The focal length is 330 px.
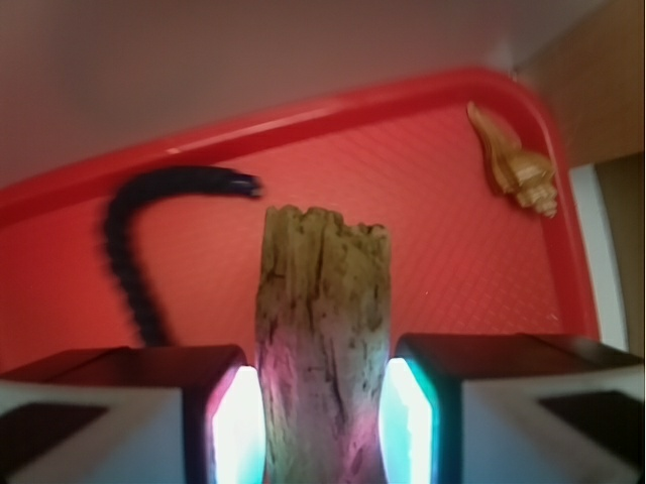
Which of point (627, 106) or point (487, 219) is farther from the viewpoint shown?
point (487, 219)

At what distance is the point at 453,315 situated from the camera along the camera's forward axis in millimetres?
220

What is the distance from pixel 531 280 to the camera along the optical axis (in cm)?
22.3

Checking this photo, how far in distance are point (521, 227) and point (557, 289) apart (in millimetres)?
52

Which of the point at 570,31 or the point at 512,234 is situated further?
the point at 512,234

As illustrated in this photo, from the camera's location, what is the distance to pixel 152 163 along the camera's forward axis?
19.4 centimetres

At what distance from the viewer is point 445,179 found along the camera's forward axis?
8.53 inches

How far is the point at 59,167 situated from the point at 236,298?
0.13 m

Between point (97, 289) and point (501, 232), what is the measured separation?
0.871 ft

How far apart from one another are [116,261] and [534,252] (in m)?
0.27

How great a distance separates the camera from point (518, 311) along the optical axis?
0.733 feet

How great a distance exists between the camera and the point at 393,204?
0.21m

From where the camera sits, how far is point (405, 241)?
0.22 meters

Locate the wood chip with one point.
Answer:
(323,333)

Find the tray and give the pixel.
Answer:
(304, 116)

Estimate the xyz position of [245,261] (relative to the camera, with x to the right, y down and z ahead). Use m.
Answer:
(-0.038, 0.009, 0.208)

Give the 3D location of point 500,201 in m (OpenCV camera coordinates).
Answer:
(0.130, -0.031, 0.220)

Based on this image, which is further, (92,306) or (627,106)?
(92,306)

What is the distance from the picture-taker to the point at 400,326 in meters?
0.22
